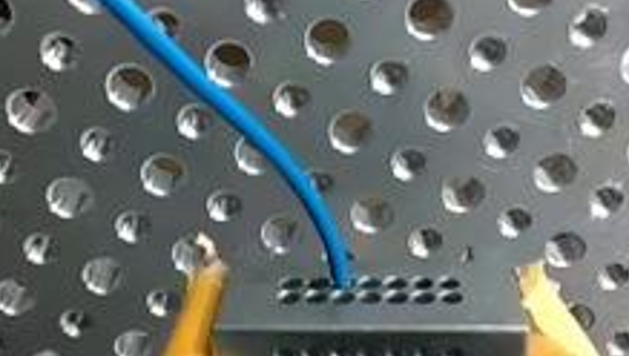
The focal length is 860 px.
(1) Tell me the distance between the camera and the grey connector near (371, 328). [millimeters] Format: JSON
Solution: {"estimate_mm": 111}
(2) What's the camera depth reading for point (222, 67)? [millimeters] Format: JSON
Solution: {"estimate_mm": 174}
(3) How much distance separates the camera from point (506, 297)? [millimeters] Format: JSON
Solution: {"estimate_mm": 115}
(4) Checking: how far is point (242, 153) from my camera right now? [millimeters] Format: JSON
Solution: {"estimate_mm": 180}
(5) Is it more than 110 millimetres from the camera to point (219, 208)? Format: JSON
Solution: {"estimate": true}
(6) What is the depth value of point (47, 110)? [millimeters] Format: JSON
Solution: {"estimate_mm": 176}
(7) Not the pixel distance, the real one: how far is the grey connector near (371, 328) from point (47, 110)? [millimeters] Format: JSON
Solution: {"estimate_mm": 95}
